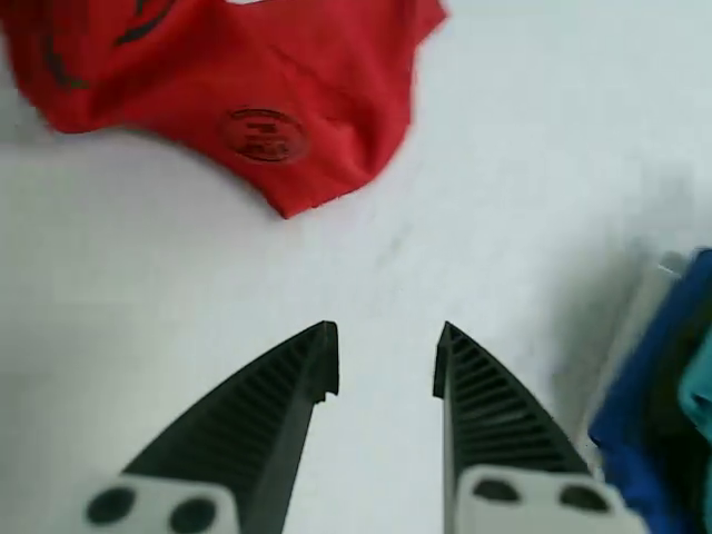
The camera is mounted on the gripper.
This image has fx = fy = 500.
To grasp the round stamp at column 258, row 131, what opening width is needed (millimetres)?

22 mm

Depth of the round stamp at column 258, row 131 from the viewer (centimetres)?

20.3 cm

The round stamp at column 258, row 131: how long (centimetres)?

3.5 cm

